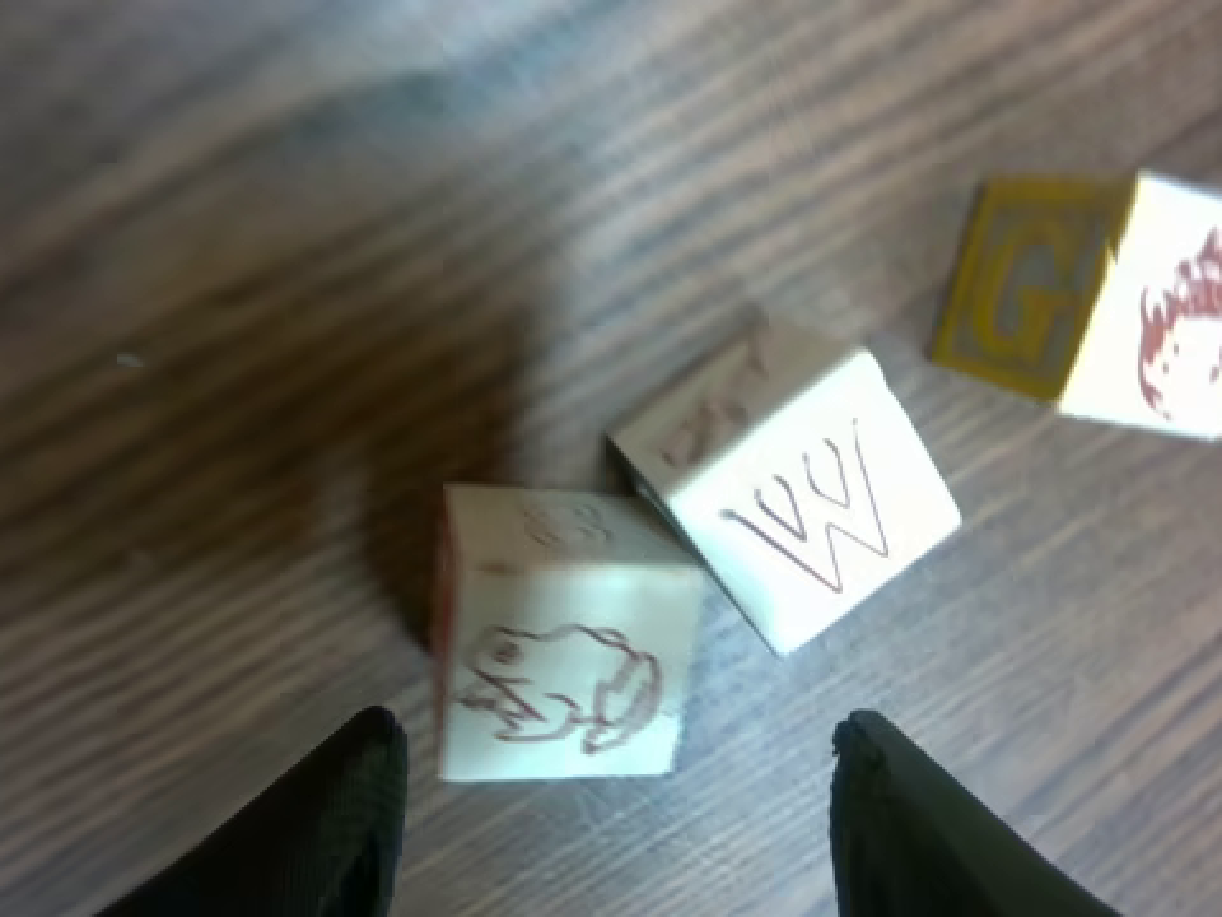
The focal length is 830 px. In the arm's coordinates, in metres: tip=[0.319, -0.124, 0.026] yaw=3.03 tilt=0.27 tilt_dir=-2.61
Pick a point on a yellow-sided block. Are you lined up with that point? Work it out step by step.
Yellow-sided block: at (1045, 230)
Where the gripper would land: (589, 719)
Error right in the picture ~ 0.065 m
Error up in the picture ~ 0.059 m
Picture right, in the arm's axes = (cos(yaw), sin(yaw)) = (cos(3.03), sin(3.03)) = (-0.994, 0.111)
Picture up, in the arm's axes = (-sin(yaw), cos(yaw)) = (-0.111, -0.994)
Move = error right * picture right + error up * picture up = 0.065 * (-0.994, 0.111) + 0.059 * (-0.111, -0.994) = (-0.071, -0.051) m
Target = tip + move = (0.319, -0.124) + (-0.071, -0.051) = (0.248, -0.175) m
Length of the move = sqrt((-0.071)**2 + (-0.051)**2) = 0.087 m
Lined up (within 0.02 m)? 0.087 >= 0.02, so no
